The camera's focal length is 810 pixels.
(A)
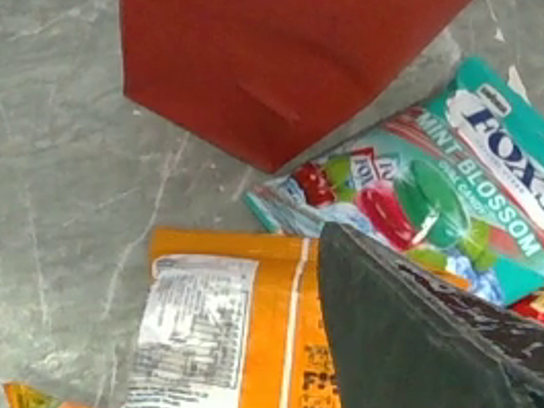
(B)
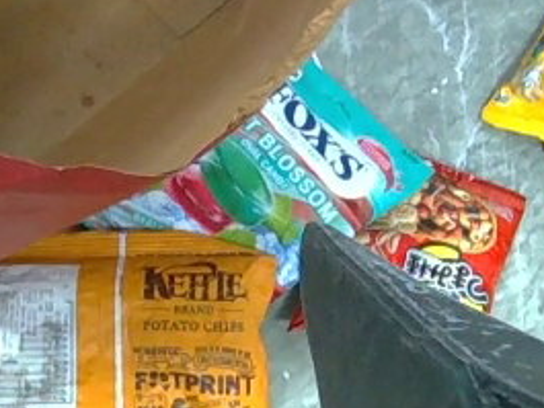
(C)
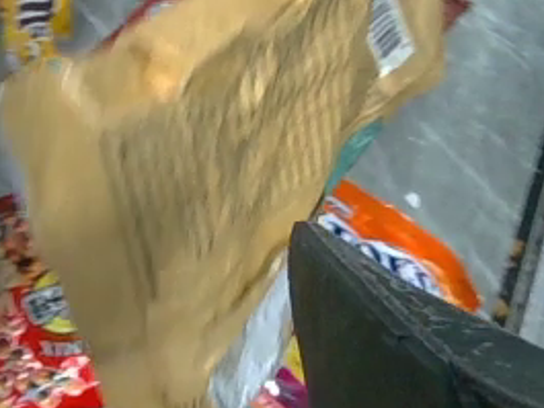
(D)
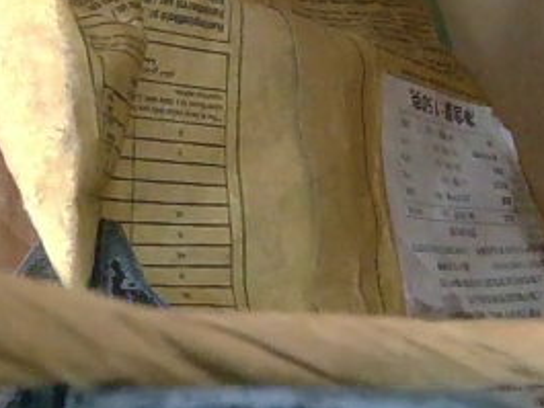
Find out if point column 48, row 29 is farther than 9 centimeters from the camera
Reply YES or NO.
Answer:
YES
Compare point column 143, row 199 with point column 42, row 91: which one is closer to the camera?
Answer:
point column 42, row 91
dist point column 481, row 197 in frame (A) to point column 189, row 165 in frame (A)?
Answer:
16.7 centimeters
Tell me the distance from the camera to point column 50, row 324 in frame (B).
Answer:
41.4 centimeters
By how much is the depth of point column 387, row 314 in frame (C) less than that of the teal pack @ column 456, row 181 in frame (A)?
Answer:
35.9 centimeters
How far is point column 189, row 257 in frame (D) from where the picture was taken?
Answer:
16.0 centimeters
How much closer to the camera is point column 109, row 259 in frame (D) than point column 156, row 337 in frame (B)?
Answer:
29.4 centimeters
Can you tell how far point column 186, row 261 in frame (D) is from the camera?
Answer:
15.9 centimeters
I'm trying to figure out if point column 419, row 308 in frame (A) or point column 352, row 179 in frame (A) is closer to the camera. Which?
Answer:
point column 419, row 308 in frame (A)
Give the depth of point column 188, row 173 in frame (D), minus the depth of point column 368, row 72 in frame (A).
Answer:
-24.7 centimeters
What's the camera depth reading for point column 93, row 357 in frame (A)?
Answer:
44.4 centimeters
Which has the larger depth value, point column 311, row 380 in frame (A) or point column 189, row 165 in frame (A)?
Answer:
point column 189, row 165 in frame (A)
